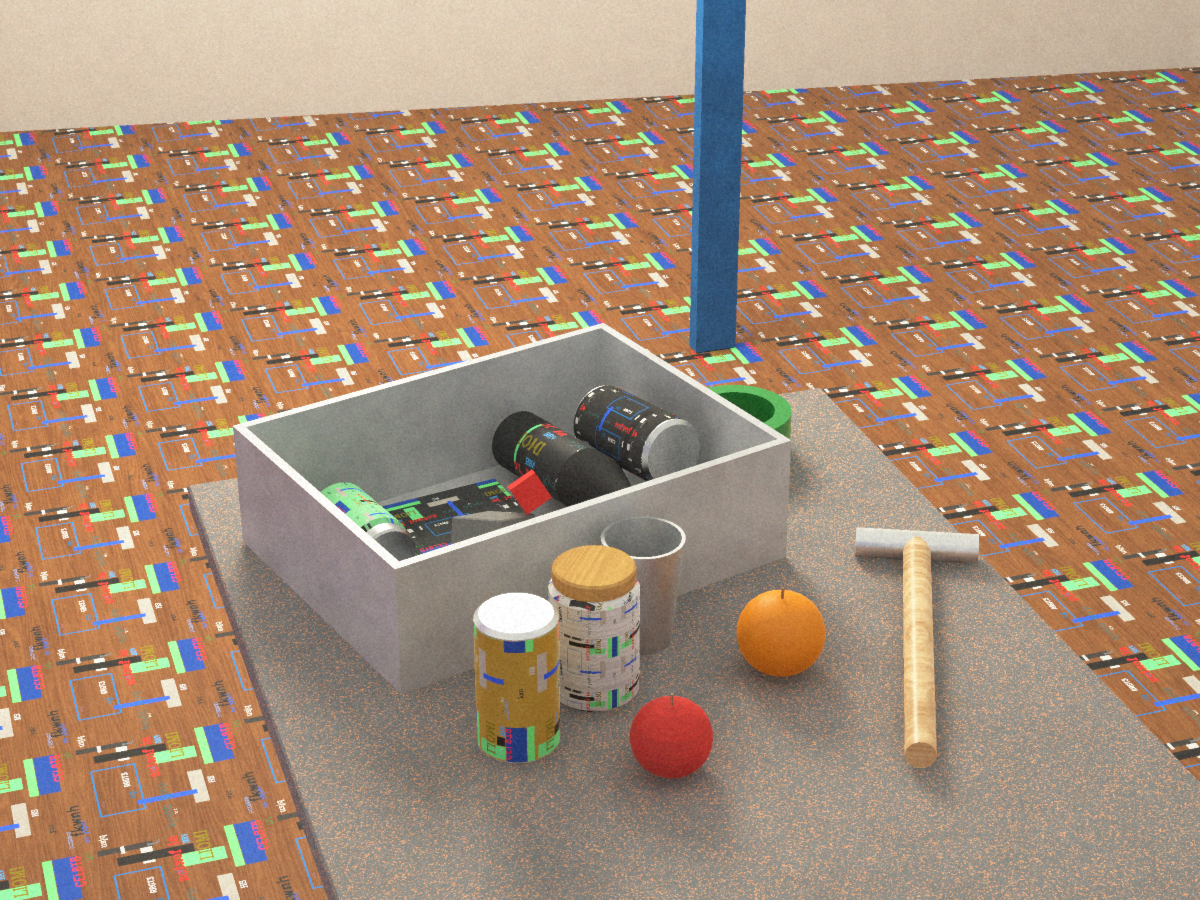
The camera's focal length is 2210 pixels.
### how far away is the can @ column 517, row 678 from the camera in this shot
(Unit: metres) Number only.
1.69

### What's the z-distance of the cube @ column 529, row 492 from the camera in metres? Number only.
1.97

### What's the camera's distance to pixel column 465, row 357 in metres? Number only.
4.00

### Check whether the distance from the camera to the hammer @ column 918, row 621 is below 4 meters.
yep

